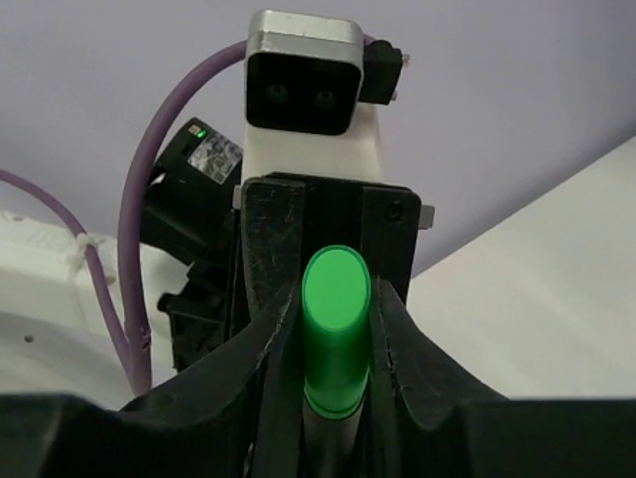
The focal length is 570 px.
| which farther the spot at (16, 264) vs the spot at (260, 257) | The spot at (16, 264) |
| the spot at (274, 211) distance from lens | 18.9cm |
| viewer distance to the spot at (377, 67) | 19.6cm |
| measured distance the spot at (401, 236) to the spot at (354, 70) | 5.9cm |
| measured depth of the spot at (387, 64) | 19.6cm |
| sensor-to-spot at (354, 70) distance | 19.2cm |
